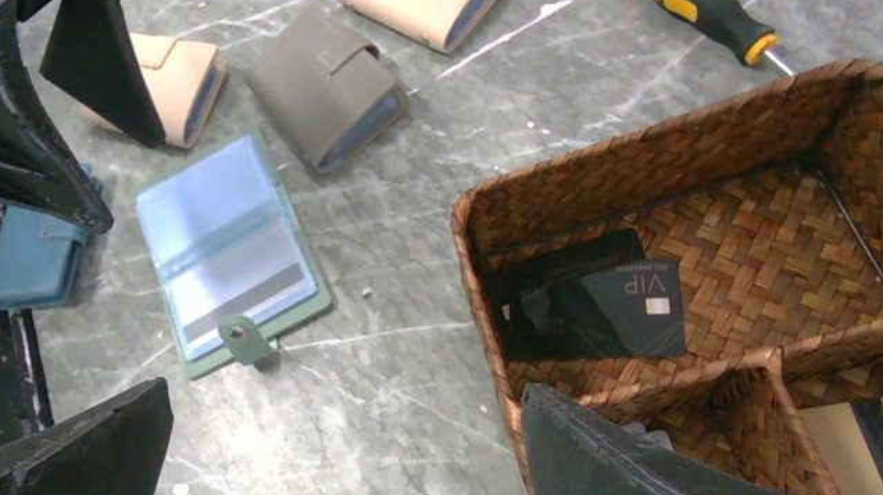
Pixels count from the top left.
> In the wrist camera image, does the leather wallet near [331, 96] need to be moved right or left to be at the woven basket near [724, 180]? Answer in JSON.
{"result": "right"}
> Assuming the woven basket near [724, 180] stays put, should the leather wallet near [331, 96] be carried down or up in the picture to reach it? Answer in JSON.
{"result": "down"}
